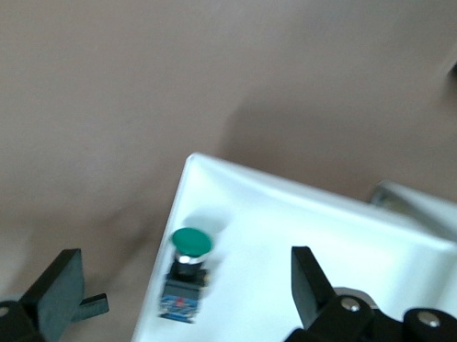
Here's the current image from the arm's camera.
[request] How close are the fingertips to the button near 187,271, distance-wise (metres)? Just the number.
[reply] 0.175
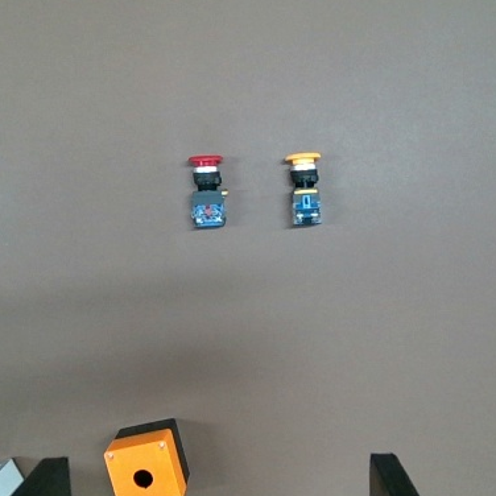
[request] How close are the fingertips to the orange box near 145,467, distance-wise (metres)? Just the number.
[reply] 0.445
